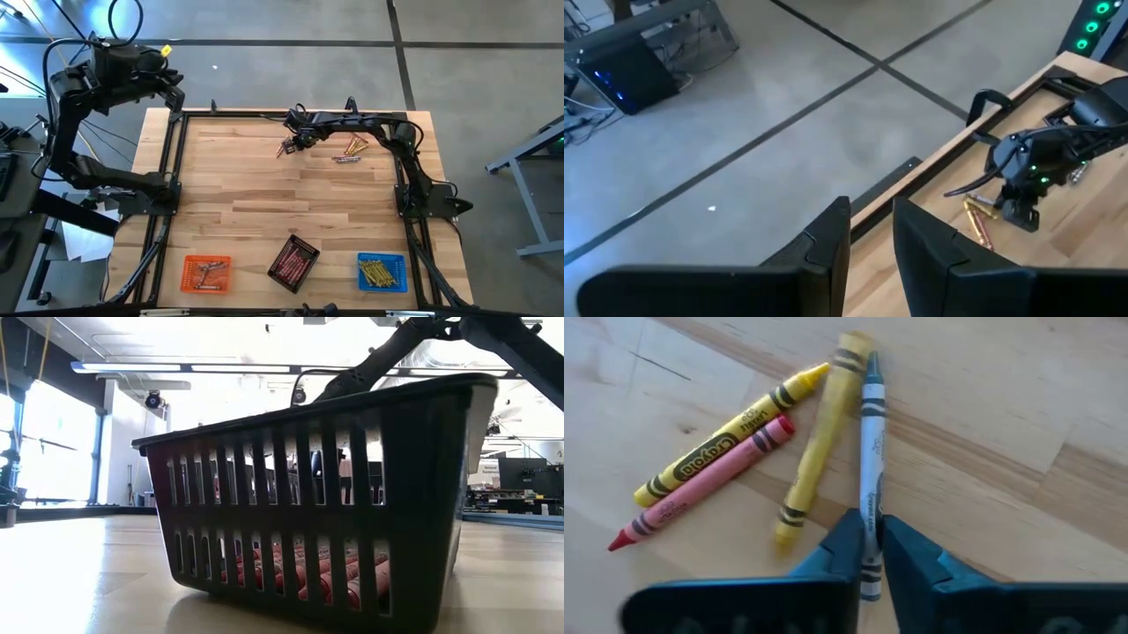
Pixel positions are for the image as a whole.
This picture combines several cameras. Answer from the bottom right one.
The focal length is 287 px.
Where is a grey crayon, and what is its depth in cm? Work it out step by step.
Location: (871, 449)
Edge pixels: (870, 600), (874, 352)
Apparent span = sqrt((874 - 870)**2 + (600 - 352)**2) = 248 px
True span ~ 8.4 cm
Distance from the camera = focal length * true span / apparent span = 287 * 8.4 / 248 = 9.7 cm
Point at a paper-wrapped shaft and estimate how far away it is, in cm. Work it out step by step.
Location: (869, 497)
Edge pixels: (870, 600), (874, 352)
Apparent span = sqrt((874 - 870)**2 + (600 - 352)**2) = 248 px
True span ~ 8.4 cm
Distance from the camera = focal length * true span / apparent span = 287 * 8.4 / 248 = 9.7 cm
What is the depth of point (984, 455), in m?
0.09
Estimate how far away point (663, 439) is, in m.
0.10
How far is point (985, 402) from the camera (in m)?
0.09
